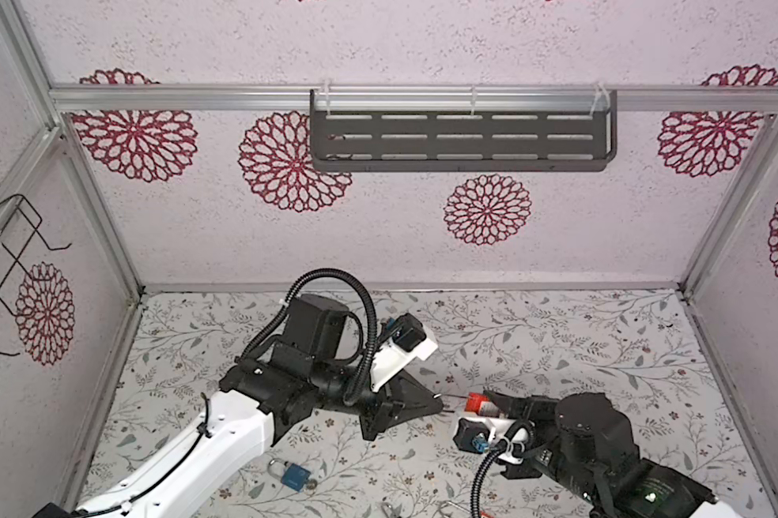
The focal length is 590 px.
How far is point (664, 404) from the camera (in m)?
1.061
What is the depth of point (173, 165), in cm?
105.0
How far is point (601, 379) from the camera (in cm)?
109.7
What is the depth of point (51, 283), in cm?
98.8
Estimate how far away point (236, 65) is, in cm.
91.1
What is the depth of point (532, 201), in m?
1.136
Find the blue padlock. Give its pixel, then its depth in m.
(296, 477), 0.957 m
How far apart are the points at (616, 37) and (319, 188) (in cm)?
54.7
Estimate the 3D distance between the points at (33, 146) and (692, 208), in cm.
116.6
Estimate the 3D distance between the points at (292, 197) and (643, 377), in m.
0.740
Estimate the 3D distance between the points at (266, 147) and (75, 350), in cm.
50.2
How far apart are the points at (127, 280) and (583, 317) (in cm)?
94.3
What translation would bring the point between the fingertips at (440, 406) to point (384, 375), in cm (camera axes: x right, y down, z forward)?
-7.0, -4.2, -6.7
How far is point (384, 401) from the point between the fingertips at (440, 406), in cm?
10.9
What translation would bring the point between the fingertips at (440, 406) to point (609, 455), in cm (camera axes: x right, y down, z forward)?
14.6, 2.8, -17.7
